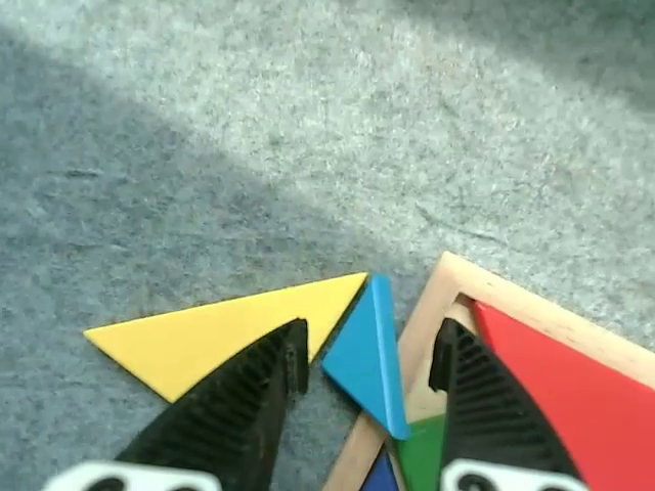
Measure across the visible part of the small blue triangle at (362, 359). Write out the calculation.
Physical size ≈ 2.4 cm
Endpoints: (321, 364), (397, 355)
Size in pixels = √((397 − 321)² + (364 − 355)²) = 77 px
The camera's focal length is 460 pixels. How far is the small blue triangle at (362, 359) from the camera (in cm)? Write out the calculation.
Distance from the camera = focal length × physical size / size in pixels = 460 × 2.4 / 77 = 14.3 cm
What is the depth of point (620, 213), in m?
0.14
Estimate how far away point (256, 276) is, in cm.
15.6
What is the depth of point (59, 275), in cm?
16.4
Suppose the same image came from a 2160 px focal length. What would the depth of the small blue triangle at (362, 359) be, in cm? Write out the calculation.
Distance from the camera = focal length × physical size / size in pixels = 2160 × 2.4 / 77 = 67.3 cm
